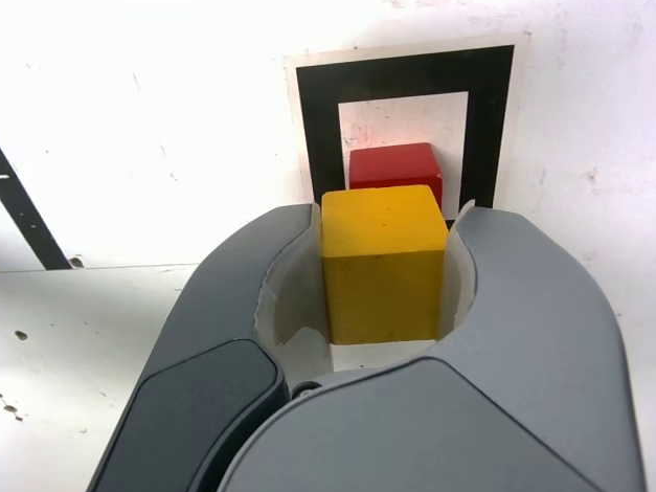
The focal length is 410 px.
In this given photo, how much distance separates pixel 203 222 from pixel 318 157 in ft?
0.27

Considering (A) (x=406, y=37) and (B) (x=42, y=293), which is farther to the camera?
(B) (x=42, y=293)

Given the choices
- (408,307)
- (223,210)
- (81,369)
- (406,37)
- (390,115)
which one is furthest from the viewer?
(81,369)

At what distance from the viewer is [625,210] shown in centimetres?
22.2

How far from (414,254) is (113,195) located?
19.4 centimetres

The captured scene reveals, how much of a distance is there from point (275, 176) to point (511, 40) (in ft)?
0.42

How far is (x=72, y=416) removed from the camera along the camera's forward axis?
376 millimetres

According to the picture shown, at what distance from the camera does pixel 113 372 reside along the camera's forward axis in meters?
0.33

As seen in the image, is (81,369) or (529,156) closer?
(529,156)

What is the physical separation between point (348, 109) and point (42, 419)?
40.9cm

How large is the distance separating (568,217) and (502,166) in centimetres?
5.1

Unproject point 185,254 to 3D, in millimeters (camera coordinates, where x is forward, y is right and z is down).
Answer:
(257, -90, 6)

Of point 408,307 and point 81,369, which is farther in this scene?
point 81,369

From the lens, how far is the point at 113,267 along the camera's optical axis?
0.877 feet

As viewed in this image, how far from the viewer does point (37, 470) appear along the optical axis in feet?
1.46

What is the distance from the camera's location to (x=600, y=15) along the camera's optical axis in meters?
0.17

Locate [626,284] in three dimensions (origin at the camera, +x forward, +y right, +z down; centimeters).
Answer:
(25.0, 18.3, 2.3)

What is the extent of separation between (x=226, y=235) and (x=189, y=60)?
0.323ft

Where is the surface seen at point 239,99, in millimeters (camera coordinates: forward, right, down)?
(200, -44, -72)

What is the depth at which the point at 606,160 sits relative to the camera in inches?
8.14

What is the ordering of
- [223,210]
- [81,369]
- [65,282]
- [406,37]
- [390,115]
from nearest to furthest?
[406,37] < [390,115] < [223,210] < [65,282] < [81,369]

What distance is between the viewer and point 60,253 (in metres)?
0.26

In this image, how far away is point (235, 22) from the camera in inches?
7.10
